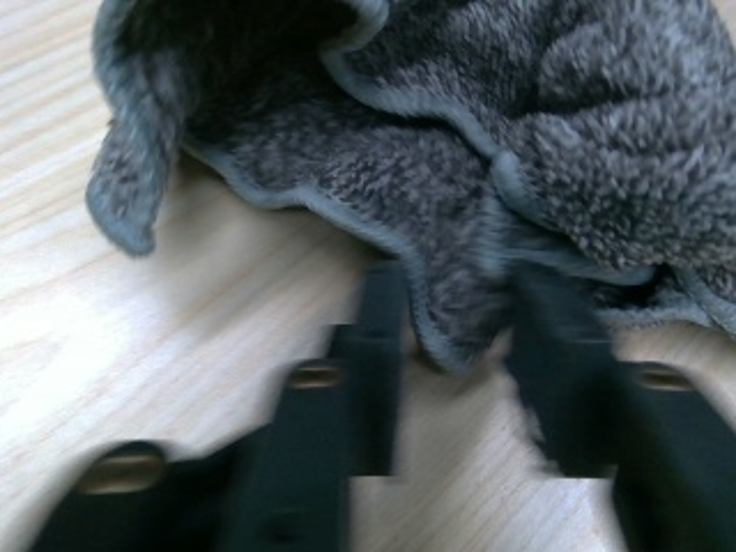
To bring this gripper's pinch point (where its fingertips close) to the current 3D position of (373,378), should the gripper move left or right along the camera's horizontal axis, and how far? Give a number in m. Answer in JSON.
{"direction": "left", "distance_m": 0.020}

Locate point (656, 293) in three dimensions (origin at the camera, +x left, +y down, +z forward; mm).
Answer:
(-60, 4, 98)

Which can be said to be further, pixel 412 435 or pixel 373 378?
pixel 412 435

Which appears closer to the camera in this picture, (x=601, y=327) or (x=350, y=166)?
(x=601, y=327)

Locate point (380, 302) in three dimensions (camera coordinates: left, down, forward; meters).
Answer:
(-0.002, 0.004, 0.085)

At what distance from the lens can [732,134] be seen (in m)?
0.071

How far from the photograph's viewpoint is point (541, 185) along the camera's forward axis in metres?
0.086

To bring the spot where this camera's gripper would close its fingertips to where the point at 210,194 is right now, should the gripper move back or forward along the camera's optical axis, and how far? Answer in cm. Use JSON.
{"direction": "forward", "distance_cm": 2.3}

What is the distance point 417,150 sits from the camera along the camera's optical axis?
109mm

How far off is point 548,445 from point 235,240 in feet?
0.291

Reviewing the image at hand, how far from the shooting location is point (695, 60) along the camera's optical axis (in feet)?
0.257

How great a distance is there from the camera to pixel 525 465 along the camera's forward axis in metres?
0.107

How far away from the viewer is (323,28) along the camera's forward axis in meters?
0.115

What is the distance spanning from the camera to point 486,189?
0.325ft

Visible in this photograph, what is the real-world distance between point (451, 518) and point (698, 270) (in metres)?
0.072

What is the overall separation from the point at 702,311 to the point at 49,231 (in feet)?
0.499

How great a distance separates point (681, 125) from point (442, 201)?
0.148ft

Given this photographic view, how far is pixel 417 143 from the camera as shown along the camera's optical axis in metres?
0.110

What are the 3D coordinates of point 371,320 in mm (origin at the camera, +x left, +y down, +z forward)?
(-1, 7, 79)

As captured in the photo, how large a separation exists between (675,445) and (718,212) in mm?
39

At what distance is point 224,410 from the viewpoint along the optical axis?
0.112 m

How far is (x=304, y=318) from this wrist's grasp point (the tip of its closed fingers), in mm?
37

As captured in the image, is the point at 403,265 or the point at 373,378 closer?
the point at 373,378

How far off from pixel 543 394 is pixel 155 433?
8.0cm

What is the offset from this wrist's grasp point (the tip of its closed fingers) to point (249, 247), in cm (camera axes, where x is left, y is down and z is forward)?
(5.0, -1.5, 1.7)
